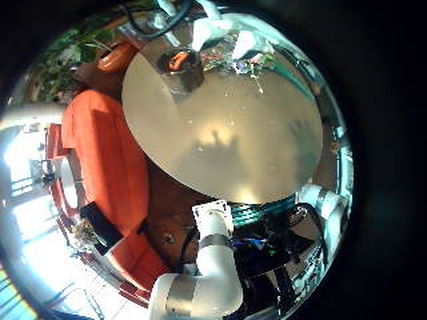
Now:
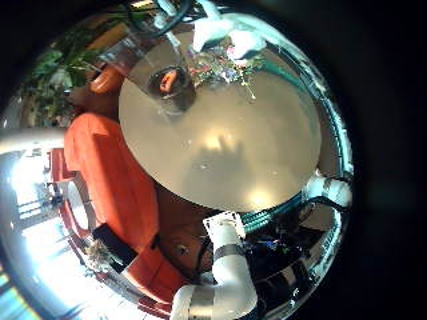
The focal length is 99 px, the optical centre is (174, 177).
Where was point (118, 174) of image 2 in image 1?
[112, 152]
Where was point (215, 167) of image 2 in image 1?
[213, 151]
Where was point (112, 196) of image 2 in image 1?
[104, 175]
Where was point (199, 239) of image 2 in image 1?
[185, 229]
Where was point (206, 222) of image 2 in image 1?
[195, 209]
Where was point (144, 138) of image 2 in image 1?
[144, 113]
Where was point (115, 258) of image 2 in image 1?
[100, 238]
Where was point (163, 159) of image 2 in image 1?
[160, 137]
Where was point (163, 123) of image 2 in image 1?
[166, 101]
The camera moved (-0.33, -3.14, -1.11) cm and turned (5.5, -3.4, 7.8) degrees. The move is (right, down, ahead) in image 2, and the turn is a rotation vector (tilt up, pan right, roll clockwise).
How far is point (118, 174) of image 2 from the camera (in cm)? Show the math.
Same point in image 1: (112, 152)
Lens distortion: too large to triangulate
Depth by eye ≈ 70.8 cm
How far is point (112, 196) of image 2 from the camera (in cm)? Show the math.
Same point in image 1: (104, 175)
Lens distortion: too large to triangulate
Depth by eye ≈ 63.4 cm
